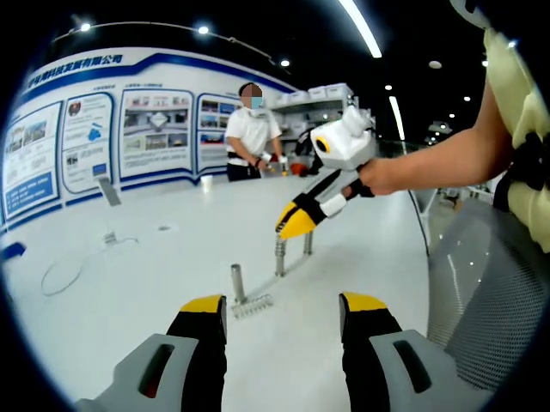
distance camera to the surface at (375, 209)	645 millimeters
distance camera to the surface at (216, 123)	2214 millimeters
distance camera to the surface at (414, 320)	153 millimeters
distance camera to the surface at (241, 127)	1389 millimeters
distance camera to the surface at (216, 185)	1119 millimeters
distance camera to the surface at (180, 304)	195 millimeters
